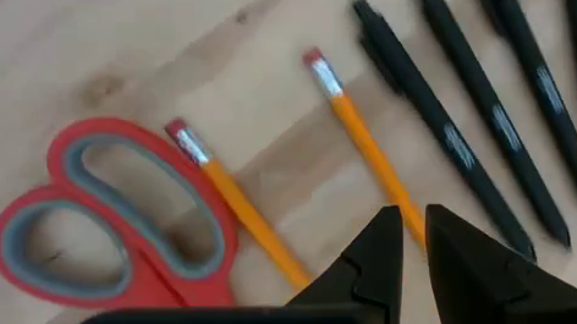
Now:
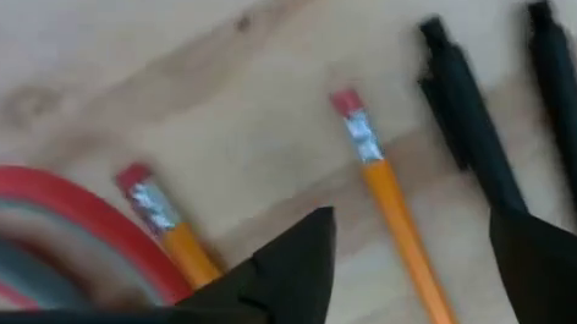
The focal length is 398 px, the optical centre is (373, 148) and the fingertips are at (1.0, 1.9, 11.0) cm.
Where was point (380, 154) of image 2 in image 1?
[343, 92]
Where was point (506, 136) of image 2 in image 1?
[424, 71]
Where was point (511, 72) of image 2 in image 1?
[416, 29]
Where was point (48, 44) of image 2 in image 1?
[106, 42]
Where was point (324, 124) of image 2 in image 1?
[302, 76]
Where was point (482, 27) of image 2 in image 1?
[392, 3]
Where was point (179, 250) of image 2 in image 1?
[215, 180]
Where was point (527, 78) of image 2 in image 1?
[427, 31]
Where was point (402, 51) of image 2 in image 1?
[345, 24]
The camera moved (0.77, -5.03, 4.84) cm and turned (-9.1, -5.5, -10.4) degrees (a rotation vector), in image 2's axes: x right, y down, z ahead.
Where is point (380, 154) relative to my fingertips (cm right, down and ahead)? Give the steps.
Same point in image 1: (343, 92)
Lens distortion: small
With the camera's turn undone = (343, 92) rotated by (9.1, 5.5, 10.4) degrees = (398, 25)
Parallax in y = 25 − 154 = -129 px
Pixels from centre = 25 − 148 = -123 px
Depth = (focal length × move down − pixels from centre × move ahead) / parallax = (398 × (-5.03) − (-123) × 4.84) / (-129) = (-2001.94 − (-595.32)) / (-129) = -1406.62 / (-129) = 10.9 cm
Right of the camera = (x − centre x) × depth / focal length = (380 − 373) × 10.9 / 398 = 0.2 cm
Down from the camera = (y − centre y) × depth / focal length = (154 − 148) × 10.9 / 398 = 0.2 cm
Offset = (right, down, depth) − fingertips = (0.2, 0.2, 10.9) − (1.0, 1.9, 11.0) = (-0.8, -1.7, -0.1) cm
Between the fingers? maybe
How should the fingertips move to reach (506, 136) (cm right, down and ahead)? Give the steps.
Same point in image 1: (424, 71)
Lens distortion: small
With the camera's turn undone = (424, 71) rotated by (9.1, 5.5, 10.4) degrees = (486, 16)
Parallax in y = 16 − 136 = -120 px
Pixels from centre = 16 − 148 = -132 px
Depth = (focal length × move down − pixels from centre × move ahead) / parallax = (398 × (-5.03) − (-132) × 4.84) / (-120) = (-2001.94 − (-638.88)) / (-120) = -1363.06 / (-120) = 11.4 cm
Right of the camera = (x − centre x) × depth / focal length = (506 − 373) × 11.4 / 398 = 3.8 cm
Down from the camera = (y − centre y) × depth / focal length = (136 − 148) × 11.4 / 398 = -0.3 cm
Offset = (right, down, depth) − fingertips = (3.8, -0.3, 11.4) − (1.0, 1.9, 11.0) = (2.8, -2.2, 0.4) cm
Between the fingers? no
